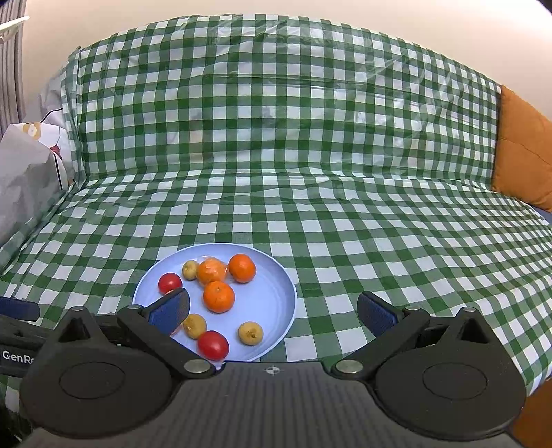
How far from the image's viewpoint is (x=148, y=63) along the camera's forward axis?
50.8cm

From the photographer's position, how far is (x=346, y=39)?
1.766 ft

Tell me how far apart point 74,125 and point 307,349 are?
2.425ft

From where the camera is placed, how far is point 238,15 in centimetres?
50.0

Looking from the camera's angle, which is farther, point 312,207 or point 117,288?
point 312,207

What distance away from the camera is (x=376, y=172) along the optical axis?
67.7cm

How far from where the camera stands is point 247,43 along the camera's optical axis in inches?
20.50

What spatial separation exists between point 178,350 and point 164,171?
0.65 metres

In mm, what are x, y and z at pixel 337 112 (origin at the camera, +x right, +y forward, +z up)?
(166, 609, 306)

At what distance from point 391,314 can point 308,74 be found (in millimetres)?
647

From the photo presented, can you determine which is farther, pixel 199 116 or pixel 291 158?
pixel 291 158

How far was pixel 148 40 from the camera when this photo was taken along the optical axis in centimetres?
48.3

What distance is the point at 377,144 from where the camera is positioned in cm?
64.8

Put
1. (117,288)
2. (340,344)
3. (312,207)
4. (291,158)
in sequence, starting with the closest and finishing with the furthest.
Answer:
1. (340,344)
2. (117,288)
3. (312,207)
4. (291,158)

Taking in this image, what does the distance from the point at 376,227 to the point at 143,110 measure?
61.2 cm

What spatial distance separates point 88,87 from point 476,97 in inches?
48.68

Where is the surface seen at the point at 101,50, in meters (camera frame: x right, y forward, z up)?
(-0.483, 0.464, 0.506)

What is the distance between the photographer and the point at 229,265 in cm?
33.4

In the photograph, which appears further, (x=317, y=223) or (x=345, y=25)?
(x=345, y=25)

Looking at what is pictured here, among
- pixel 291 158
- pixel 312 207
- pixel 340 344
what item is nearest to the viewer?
pixel 340 344

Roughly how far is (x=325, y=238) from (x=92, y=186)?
59.7 cm

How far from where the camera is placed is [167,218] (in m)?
0.46

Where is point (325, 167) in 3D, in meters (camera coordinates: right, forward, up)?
(0.139, 0.668, 0.168)
